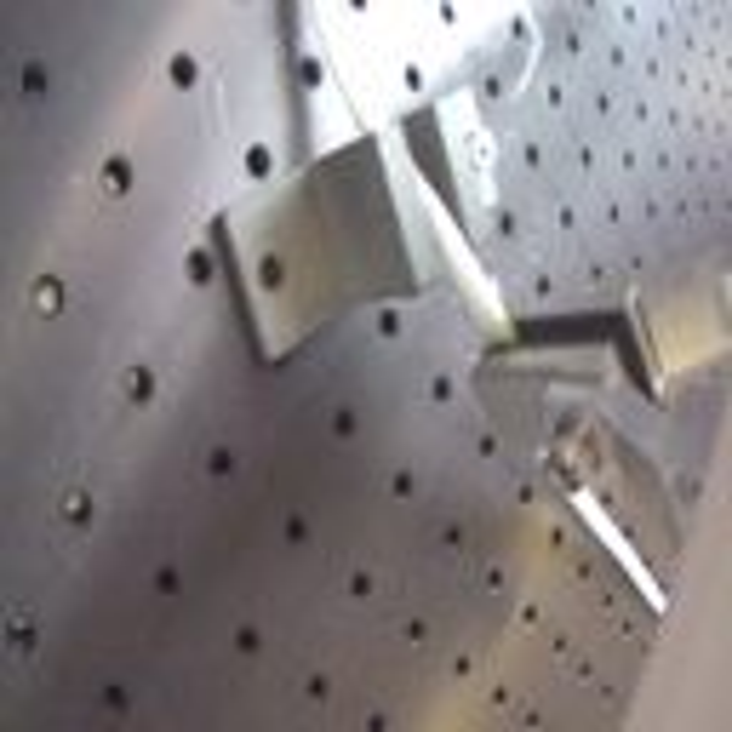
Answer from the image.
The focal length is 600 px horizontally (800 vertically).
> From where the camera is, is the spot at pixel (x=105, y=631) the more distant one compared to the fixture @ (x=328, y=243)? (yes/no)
No.
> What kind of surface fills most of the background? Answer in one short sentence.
It is a grey metal surface with rows of small holes in it.
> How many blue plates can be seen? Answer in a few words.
None are visible.
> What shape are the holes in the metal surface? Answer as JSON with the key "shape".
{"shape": "round"}
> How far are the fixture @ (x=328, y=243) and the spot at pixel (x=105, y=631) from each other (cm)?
9.0
